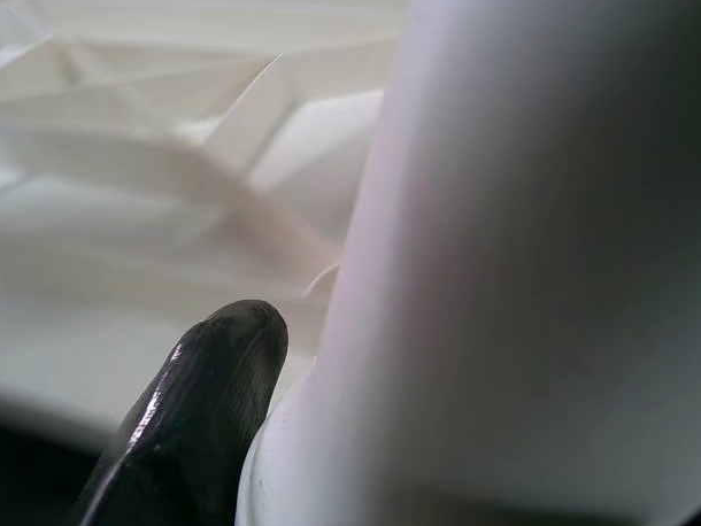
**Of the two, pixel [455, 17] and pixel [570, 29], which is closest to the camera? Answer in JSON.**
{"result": "pixel [570, 29]"}

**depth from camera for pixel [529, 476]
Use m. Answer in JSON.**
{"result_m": 0.060}

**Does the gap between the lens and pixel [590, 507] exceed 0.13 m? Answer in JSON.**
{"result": false}

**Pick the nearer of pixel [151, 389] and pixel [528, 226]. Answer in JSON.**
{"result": "pixel [528, 226]"}

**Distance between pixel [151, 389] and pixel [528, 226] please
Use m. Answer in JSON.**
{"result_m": 0.074}

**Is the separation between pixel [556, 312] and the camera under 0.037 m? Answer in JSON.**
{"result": false}

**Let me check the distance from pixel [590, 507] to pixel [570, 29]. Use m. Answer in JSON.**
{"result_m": 0.069}

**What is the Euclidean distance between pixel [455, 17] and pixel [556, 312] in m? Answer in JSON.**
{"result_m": 0.070}

